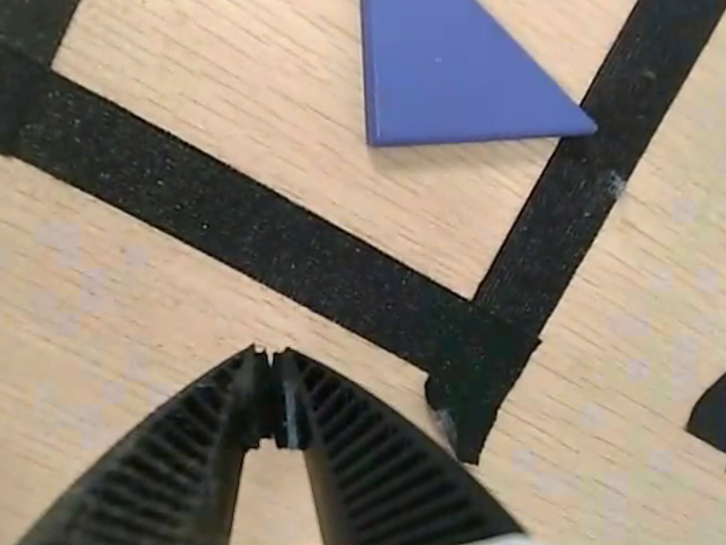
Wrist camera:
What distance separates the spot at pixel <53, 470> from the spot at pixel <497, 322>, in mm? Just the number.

103

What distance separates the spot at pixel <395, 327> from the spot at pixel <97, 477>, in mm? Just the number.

72

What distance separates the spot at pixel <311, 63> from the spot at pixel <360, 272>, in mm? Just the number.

45

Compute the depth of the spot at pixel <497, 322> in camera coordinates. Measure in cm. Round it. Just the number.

15

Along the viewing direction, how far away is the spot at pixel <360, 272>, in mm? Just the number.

141

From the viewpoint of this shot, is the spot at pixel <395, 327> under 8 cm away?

Nope.

